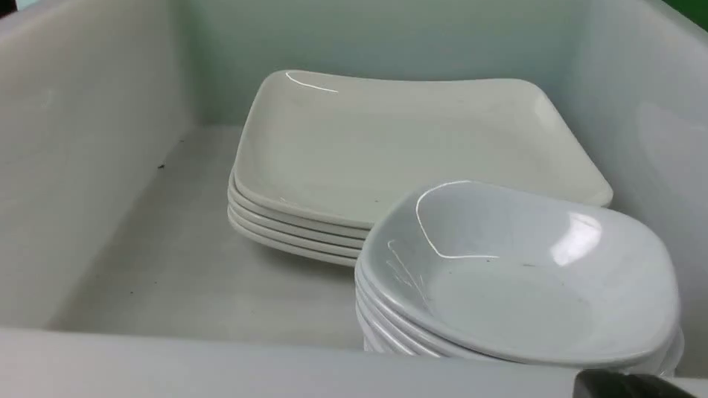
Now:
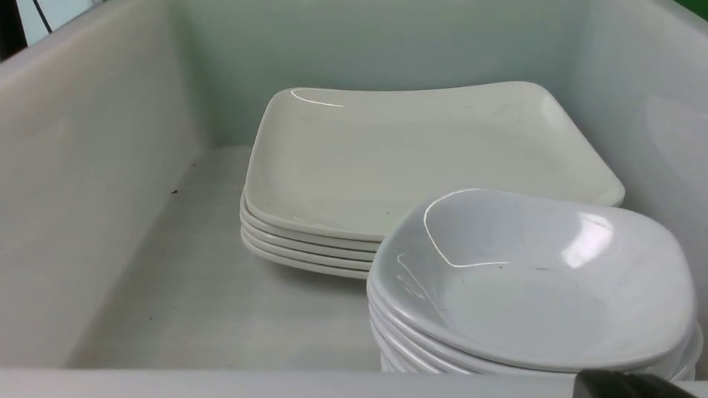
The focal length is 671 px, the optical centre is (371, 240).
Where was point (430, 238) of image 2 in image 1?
[421, 227]
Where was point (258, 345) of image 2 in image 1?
[240, 325]
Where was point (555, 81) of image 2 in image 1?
[549, 81]
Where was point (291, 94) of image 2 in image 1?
[286, 76]
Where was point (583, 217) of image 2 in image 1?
[573, 216]
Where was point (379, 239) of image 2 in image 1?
[367, 226]
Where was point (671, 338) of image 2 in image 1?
[654, 339]
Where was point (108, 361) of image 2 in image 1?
[86, 333]
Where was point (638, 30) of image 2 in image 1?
[636, 36]
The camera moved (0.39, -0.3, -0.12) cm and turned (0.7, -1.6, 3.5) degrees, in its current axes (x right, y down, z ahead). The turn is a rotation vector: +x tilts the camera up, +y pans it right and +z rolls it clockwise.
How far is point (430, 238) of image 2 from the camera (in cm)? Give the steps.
Match in image 1: (421, 227)
Lens distortion: small
With the camera's turn undone = (421, 227) rotated by (-0.7, 1.6, -3.5) degrees = (439, 232)
Shift in x = 439 - 430 = 9 px, too small to triangulate
Estimated depth ~ 31.6 cm
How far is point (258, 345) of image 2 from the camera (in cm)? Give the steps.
Match in image 1: (240, 325)
Lens distortion: small
With the camera's turn undone = (240, 325) rotated by (-0.7, 1.6, -3.5) degrees = (265, 340)
Shift in x = 265 - 258 = 7 px, too small to triangulate
Estimated depth ~ 37.6 cm
